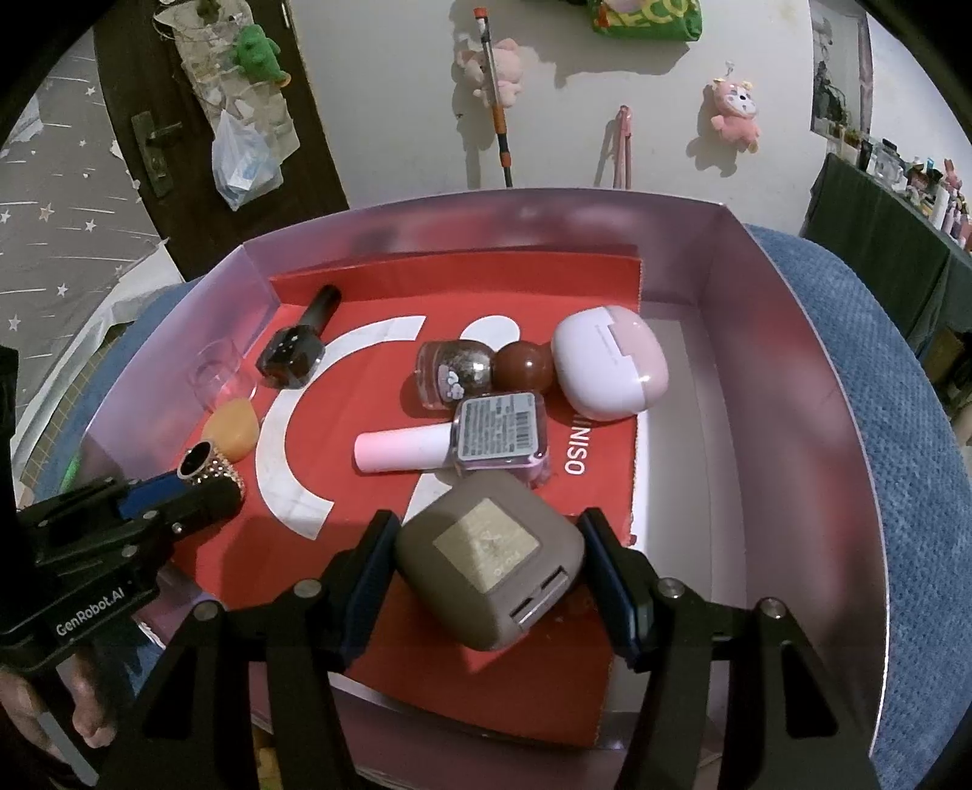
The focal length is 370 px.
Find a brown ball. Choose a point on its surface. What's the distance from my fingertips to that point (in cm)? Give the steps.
Where the fingertips would meet: pixel (490, 524), depth ≈ 12.9 cm
Brown ball: pixel (521, 366), depth ≈ 14.9 cm
Ahead = object depth − fingertip depth = 14.9 − 12.9 = 2.0 cm
Right of the fingertips ≈ 1.3 cm
Down from the fingertips ≈ -5.9 cm
Total distance = √(ahead² + right² + down²) = √(2.0² + 1.3² + (-5.9)²) = 6.4 cm
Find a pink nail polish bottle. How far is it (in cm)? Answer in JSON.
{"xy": [494, 431], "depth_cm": 13.3}
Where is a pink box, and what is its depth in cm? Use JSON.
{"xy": [760, 500], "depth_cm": 10.5}
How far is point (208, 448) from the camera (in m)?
0.143
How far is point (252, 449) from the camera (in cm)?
17.4
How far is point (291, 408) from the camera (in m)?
0.188
